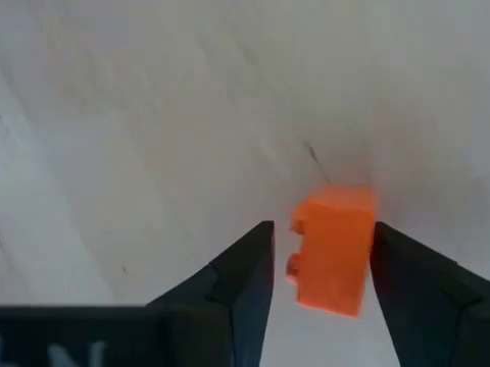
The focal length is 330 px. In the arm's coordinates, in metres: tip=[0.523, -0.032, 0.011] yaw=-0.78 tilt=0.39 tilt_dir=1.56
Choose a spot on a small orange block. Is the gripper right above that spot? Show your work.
Small orange block: pixel (334, 259)
Going straight down, the gripper lands at: (323, 238)
Offset right in the image ≈ 0.006 m
Offset up in the image ≈ -0.003 m
Image right, in the arm's axes = (cos(yaw), sin(yaw)) = (cos(-0.78), sin(-0.78)) = (0.711, -0.703)
Image up, in the arm's axes = (-sin(yaw), cos(yaw)) = (0.703, 0.711)
Move = offset right * image right + offset up * image up = 0.006 * (0.711, -0.703) + (-0.003) * (0.703, 0.711) = (0.002, -0.006) m
Target = tip + move = (0.523, -0.032) + (0.002, -0.006) = (0.525, -0.038) m
Distance to move = sqrt(0.002^2 + (-0.006)^2) = 0.006 m
Lined up (within 0.02 m)? 0.006 < 0.02, so yes
